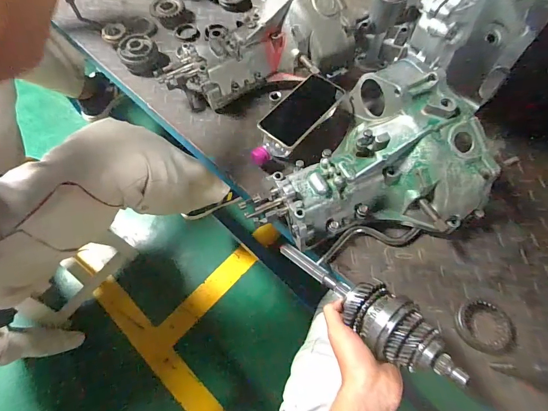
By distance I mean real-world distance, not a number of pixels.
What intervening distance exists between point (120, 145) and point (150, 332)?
0.864 metres

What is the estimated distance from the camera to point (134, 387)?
1.089 meters

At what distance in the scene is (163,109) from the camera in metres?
0.666

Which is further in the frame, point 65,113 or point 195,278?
point 65,113

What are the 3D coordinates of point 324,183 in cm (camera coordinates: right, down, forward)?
(7.5, -3.2, 49.9)

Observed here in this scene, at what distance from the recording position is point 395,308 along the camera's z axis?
404 millimetres

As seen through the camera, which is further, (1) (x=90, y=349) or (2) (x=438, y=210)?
(1) (x=90, y=349)

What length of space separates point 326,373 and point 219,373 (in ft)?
2.639

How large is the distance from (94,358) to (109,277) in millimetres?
260

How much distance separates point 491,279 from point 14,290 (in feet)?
2.804

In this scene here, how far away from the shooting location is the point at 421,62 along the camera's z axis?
0.551 meters

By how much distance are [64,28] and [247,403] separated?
3.788 ft

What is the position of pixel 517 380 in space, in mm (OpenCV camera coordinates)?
(341, 245, 475)

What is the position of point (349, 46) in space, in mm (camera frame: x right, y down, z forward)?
(146, -310, 651)

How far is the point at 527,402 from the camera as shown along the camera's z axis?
0.467 meters

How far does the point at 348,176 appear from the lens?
1.647ft

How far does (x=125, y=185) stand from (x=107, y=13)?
0.503m

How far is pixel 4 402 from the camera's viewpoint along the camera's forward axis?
1040mm

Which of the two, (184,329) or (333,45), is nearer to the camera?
(333,45)

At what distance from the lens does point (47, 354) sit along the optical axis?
101.3 centimetres

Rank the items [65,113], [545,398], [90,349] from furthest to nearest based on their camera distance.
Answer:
[65,113] > [90,349] > [545,398]

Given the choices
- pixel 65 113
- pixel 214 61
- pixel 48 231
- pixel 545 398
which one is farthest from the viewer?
pixel 65 113

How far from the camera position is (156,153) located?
0.558 meters
